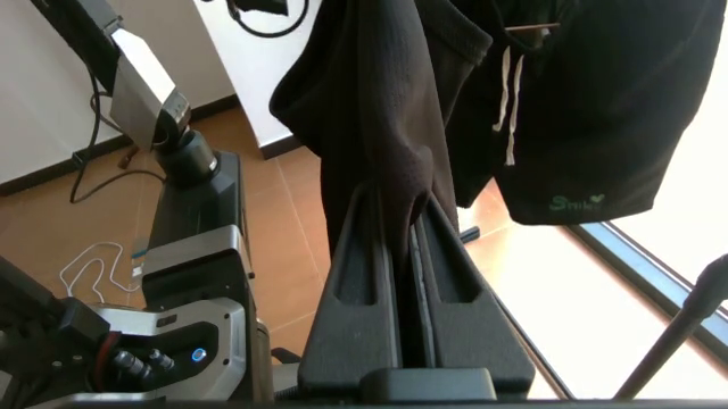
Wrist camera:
(1) Let me know the depth of the point at column 684, row 59.
Solution: The point at column 684, row 59 has a depth from the camera of 44 cm.
(2) Compare the point at column 27, row 383 with the point at column 520, row 242: which one is closer to the camera?
Solution: Out of the point at column 27, row 383 and the point at column 520, row 242, closest to the camera is the point at column 27, row 383.
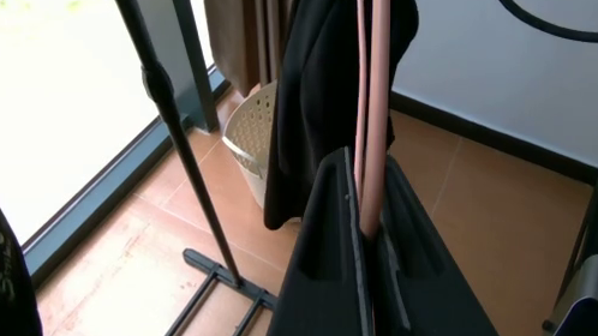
(3) Let me know the depth of the point at column 93, row 321.
Solution: The point at column 93, row 321 has a depth from the camera of 114 cm.
(4) Compare the point at column 30, row 25 with the point at column 241, row 256: which one is closer to the camera?
Solution: Out of the point at column 30, row 25 and the point at column 241, row 256, closest to the camera is the point at column 30, row 25.
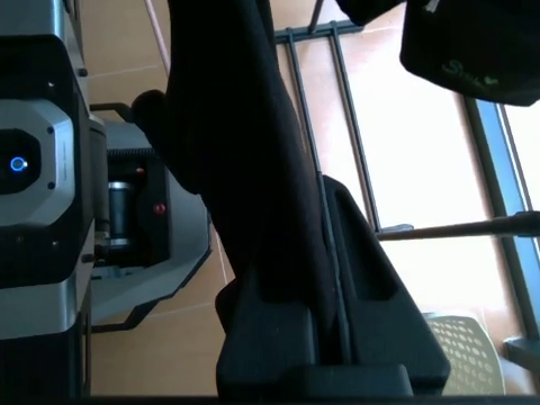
(5) Let me know the depth of the point at column 53, row 353.
Solution: The point at column 53, row 353 has a depth from the camera of 35 cm.
(6) Compare the point at column 489, row 196 with the point at column 167, row 261: which one is closer to the camera?
Solution: Out of the point at column 489, row 196 and the point at column 167, row 261, closest to the camera is the point at column 167, row 261.
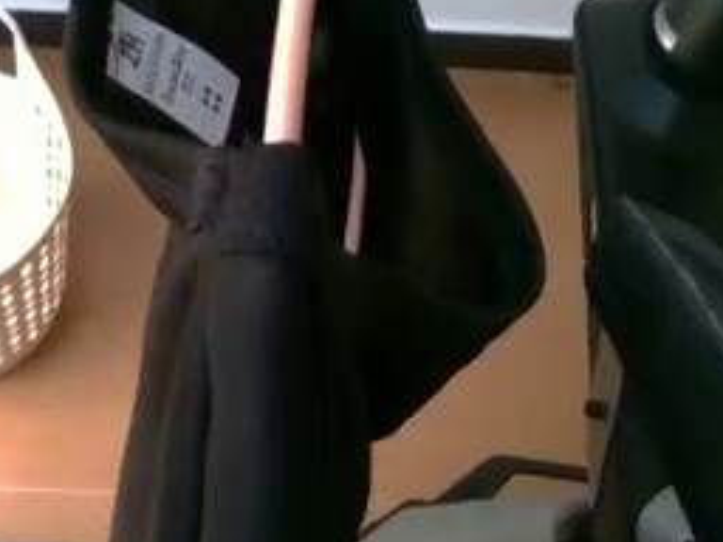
(7) Let me know the depth of the point at column 453, row 49.
Solution: The point at column 453, row 49 has a depth from the camera of 166 cm.
(8) Compare the point at column 523, row 32 with the point at column 120, row 294: which one is closer to the camera?
Solution: Out of the point at column 523, row 32 and the point at column 120, row 294, closest to the camera is the point at column 120, row 294.
